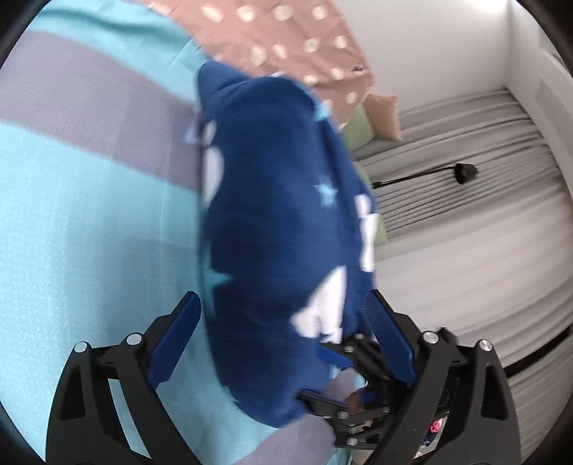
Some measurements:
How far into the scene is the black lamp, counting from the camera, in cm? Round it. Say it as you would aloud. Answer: ninety centimetres
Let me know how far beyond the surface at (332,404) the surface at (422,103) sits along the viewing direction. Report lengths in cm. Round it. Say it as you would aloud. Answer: one hundred six centimetres
